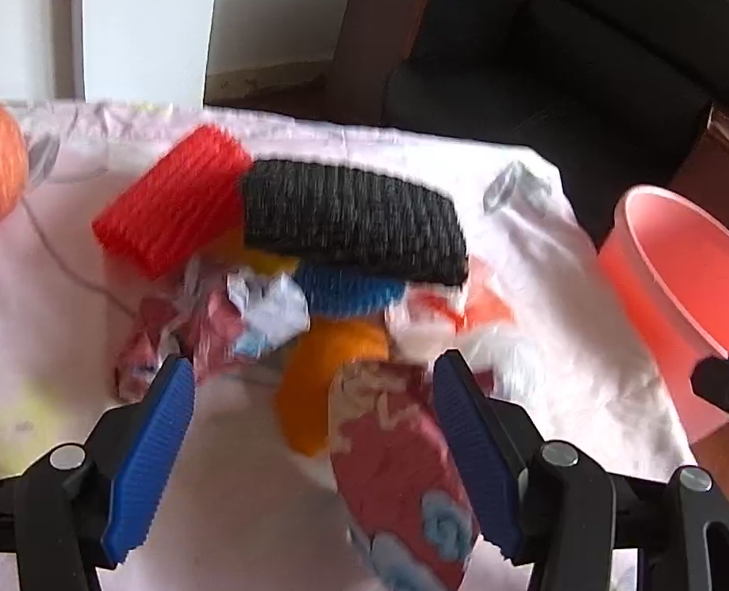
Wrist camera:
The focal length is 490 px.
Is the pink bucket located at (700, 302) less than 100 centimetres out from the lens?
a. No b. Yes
b

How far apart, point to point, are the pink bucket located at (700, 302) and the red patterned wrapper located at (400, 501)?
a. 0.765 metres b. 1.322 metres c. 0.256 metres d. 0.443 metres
d

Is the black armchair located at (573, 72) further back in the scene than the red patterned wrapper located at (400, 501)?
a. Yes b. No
a

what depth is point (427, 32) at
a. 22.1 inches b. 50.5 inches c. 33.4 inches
c

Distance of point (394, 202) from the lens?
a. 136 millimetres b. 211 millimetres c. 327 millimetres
b

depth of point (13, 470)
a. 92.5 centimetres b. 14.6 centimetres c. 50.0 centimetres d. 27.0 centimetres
b

